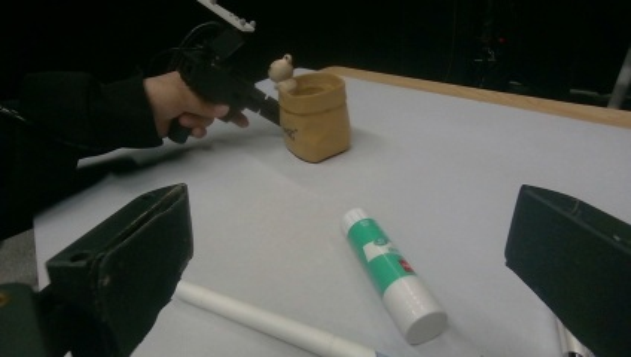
**Question:** Which side of the green-and-white glue stick @ (417, 313), left or right in the camera view, faces away from the white pen @ (314, 339)?
**Answer:** Right

**Question:** At a constant speed, which of the white pen @ (314, 339) or the tan cup @ (311, 100) would the camera reach later if heading straight for it?
**Answer:** The tan cup

**Question:** After rotating the frame by 180°, which direction from the white pen @ (314, 339), left or right, would you look to find the green-and-white glue stick @ (417, 313)?
**Answer:** Left

**Question:** Turn the image a quarter turn counterclockwise. Which of the tan cup @ (311, 100) or the green-and-white glue stick @ (417, 313) would then be further right?
**Answer:** The green-and-white glue stick

**Question:** If a sonar at the camera pinged, whose echo would come back first, the tan cup @ (311, 100) or the green-and-white glue stick @ (417, 313)?
**Answer:** The green-and-white glue stick

